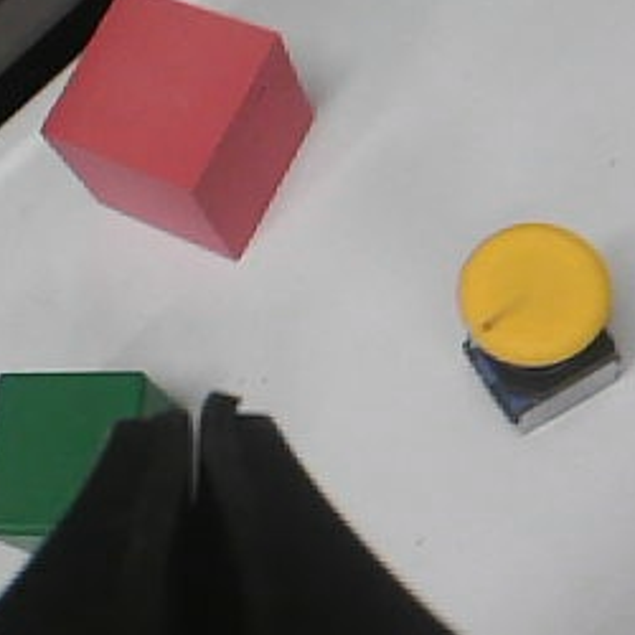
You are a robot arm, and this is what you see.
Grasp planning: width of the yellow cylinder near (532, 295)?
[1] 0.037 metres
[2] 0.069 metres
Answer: 1
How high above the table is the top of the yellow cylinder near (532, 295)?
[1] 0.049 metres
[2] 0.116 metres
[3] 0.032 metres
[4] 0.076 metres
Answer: 4
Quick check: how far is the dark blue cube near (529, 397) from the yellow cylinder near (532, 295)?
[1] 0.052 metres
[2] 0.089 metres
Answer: 1
